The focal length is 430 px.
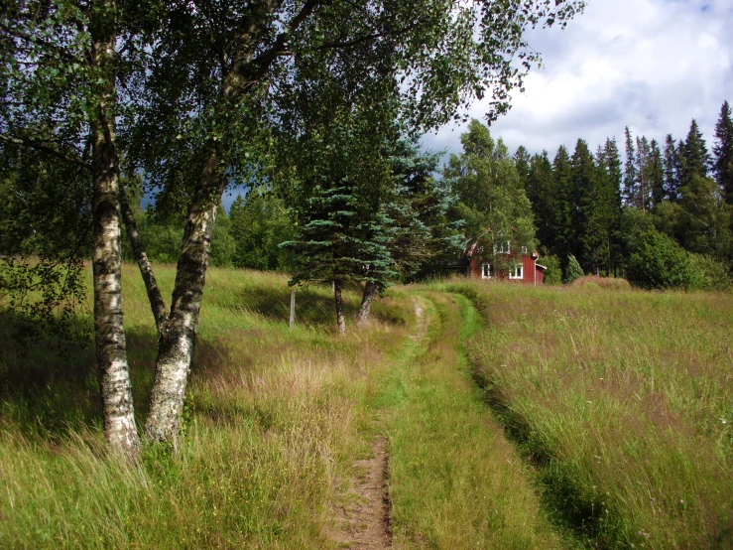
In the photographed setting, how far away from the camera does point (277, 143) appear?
5531 mm

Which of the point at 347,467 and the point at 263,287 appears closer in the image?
the point at 347,467

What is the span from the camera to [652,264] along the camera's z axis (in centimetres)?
3062

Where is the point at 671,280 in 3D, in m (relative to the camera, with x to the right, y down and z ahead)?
(21.00, 0.38, 29.80)

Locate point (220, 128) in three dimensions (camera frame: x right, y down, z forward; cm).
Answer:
(-151, -152, 449)

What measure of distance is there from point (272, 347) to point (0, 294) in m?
6.42

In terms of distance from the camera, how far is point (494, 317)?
48.1ft

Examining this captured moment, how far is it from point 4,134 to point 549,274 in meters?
61.2

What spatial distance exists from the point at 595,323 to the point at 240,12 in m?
11.2

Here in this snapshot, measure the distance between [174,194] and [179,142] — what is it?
1606 millimetres

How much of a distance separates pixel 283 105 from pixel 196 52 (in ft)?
4.31

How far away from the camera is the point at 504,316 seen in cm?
1420

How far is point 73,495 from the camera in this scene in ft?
12.0

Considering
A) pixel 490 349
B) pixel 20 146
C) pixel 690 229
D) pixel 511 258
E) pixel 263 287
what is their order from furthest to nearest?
pixel 690 229
pixel 511 258
pixel 263 287
pixel 490 349
pixel 20 146

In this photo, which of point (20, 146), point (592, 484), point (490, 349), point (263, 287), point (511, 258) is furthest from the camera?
point (511, 258)

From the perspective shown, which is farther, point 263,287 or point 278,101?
point 263,287

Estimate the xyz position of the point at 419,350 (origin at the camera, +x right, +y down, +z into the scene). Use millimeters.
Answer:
(1512, 2182, 12422)

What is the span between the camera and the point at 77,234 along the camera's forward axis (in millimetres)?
6105

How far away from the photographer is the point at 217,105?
476 cm

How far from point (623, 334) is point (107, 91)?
1130 cm

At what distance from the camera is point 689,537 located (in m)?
3.36

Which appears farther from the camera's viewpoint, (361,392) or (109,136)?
(361,392)

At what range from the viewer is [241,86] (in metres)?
5.18
